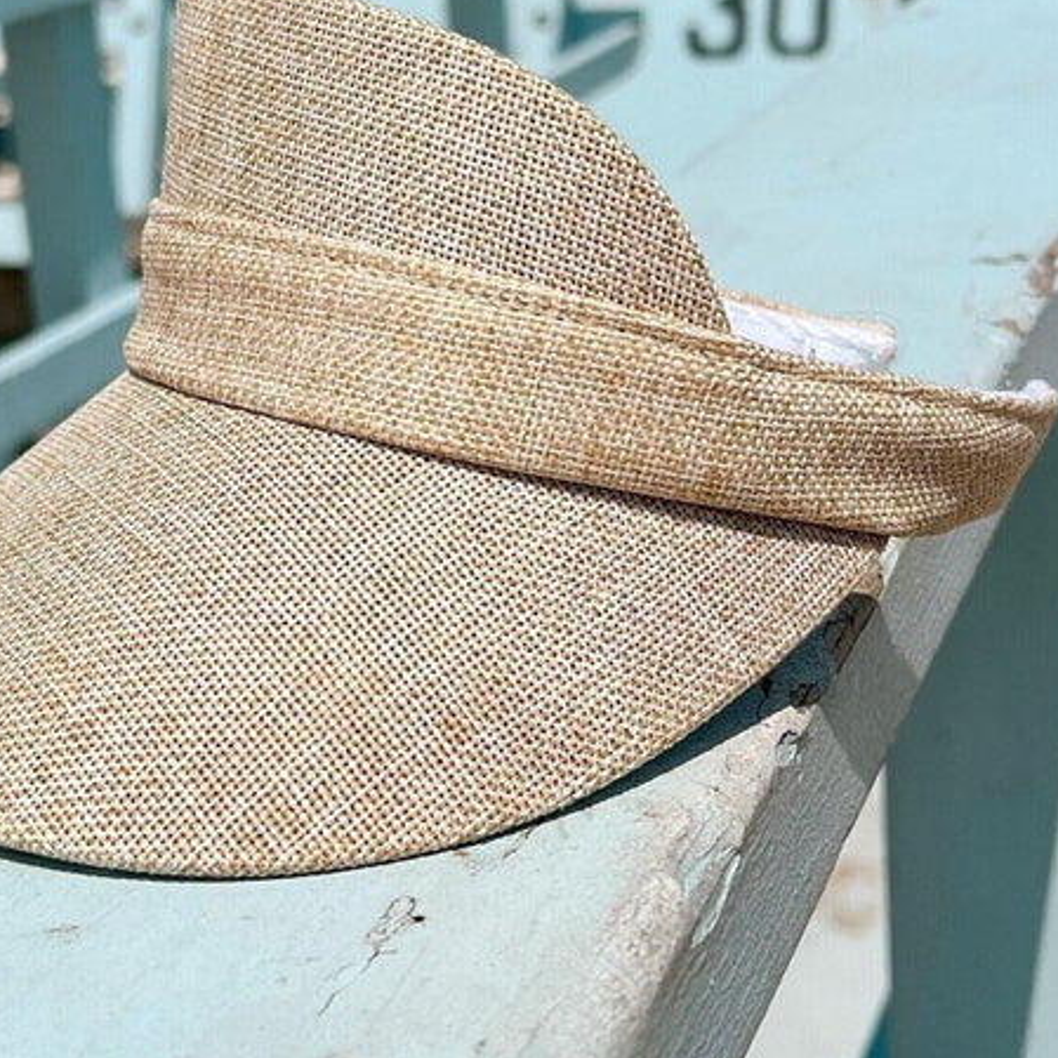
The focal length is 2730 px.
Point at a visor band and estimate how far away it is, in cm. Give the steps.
Position in the image: (564, 380)
Edges: (147, 291), (1019, 474)
Size in pixels = sqrt((1019 - 147)**2 + (474 - 291)**2) = 891 px
Physical size ~ 18.9 cm
Distance from the camera = focal length * physical size / size in pixels = 2730 * 18.9 / 891 = 57.9 cm
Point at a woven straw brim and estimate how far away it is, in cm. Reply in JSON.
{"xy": [291, 646], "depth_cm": 55.6}
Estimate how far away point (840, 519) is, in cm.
58.5
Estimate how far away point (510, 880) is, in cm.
53.8
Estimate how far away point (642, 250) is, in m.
0.589
